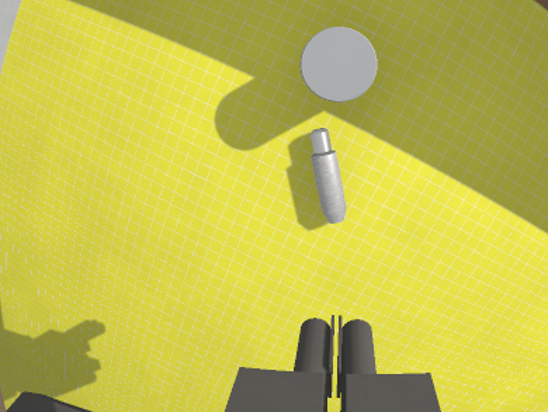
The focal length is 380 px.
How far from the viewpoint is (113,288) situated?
0.905 ft

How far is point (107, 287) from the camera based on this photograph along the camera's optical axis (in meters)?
0.277

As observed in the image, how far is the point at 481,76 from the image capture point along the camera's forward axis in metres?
0.184

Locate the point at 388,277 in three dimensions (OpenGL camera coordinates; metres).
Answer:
(0.073, -0.047, -0.233)

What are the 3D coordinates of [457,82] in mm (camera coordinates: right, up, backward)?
(102, 71, -188)

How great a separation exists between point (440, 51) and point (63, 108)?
0.819 feet

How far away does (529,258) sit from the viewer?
21.2 cm

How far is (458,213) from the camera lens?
21.1cm

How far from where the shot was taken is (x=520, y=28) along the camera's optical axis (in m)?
0.169

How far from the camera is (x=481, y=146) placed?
7.73 inches

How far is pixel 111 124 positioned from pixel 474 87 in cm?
22.8

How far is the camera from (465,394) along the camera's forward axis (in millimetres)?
257

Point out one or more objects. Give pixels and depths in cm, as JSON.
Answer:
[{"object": "cylinder", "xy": [339, 63], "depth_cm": 16.1}, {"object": "plug", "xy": [328, 176], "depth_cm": 20.4}]
